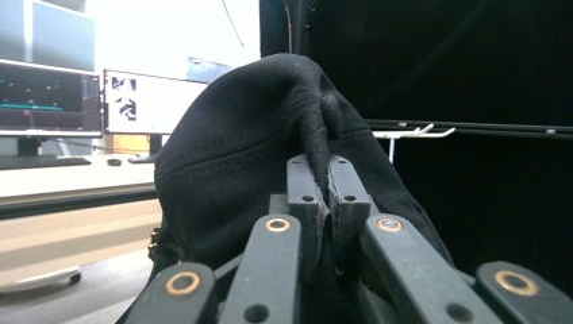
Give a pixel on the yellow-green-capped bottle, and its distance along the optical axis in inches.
The camera can't see the yellow-green-capped bottle from here.

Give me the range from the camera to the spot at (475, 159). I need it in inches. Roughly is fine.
About 42 inches

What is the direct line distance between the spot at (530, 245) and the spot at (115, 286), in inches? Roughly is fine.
About 75 inches

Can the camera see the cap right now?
Yes

